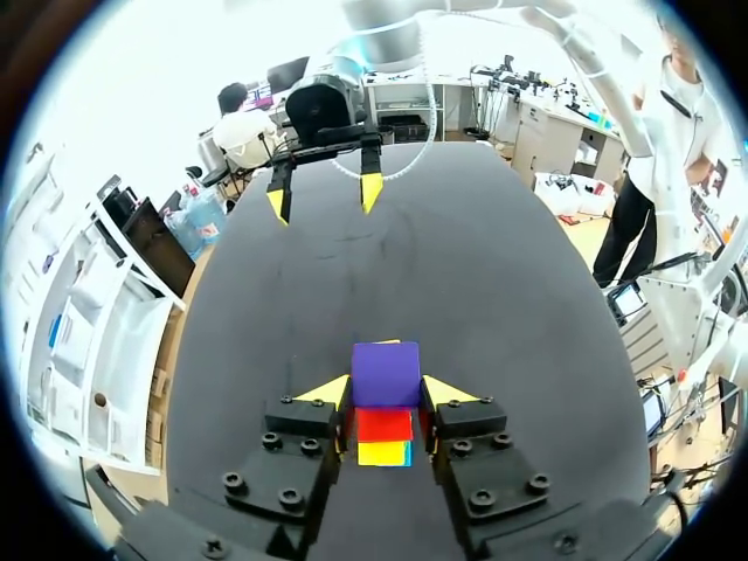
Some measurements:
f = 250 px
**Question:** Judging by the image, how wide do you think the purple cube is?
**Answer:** Approximately 1.2 inches

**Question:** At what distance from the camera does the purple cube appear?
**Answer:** Approximately 4.2 inches

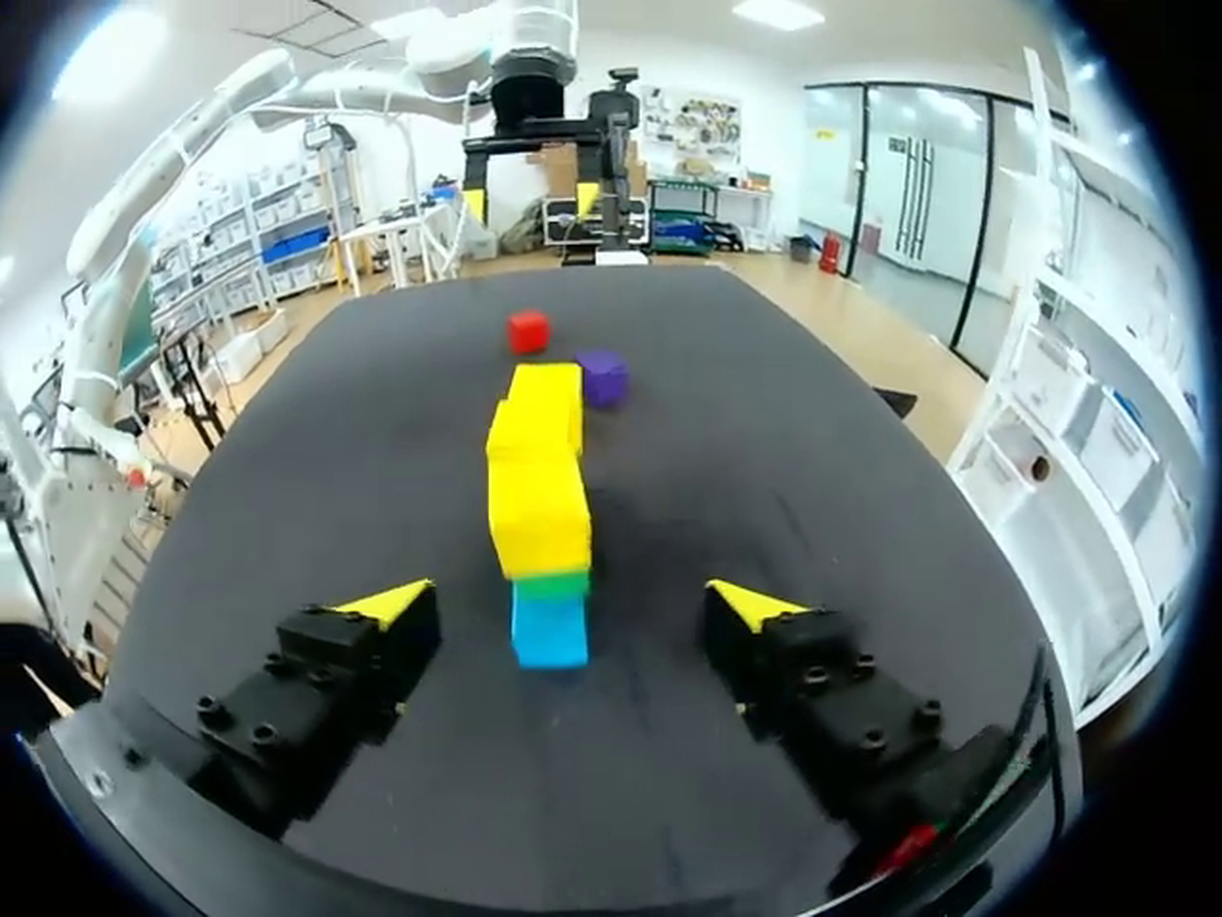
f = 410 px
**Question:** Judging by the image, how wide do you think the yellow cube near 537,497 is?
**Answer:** Approximately 1.2 inches

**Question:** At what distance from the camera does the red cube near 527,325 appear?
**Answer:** Approximately 14.8 inches

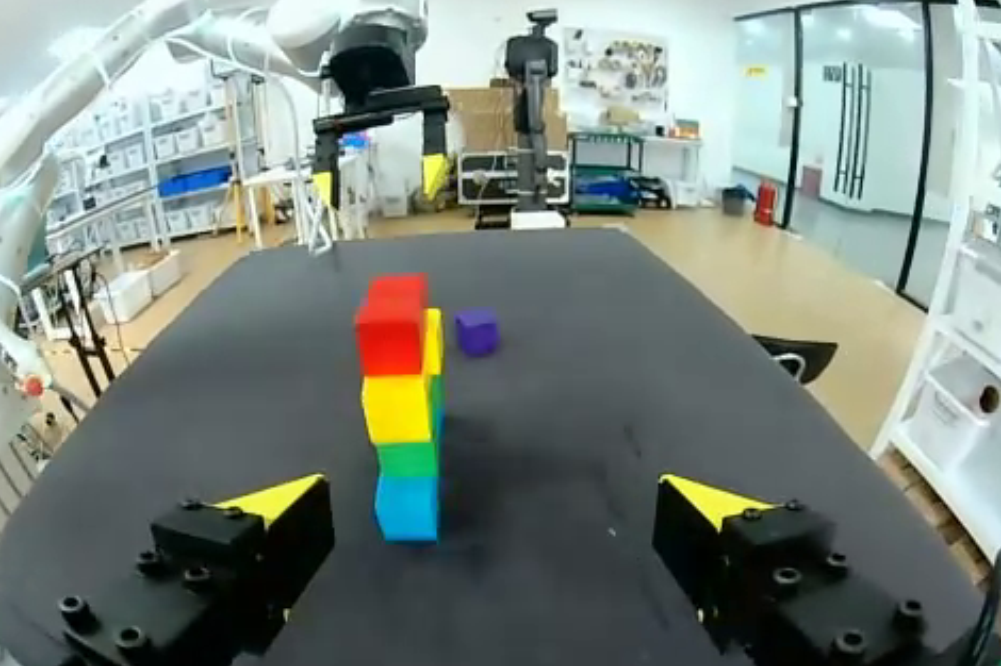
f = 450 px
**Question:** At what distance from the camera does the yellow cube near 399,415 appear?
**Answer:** Approximately 8.3 inches

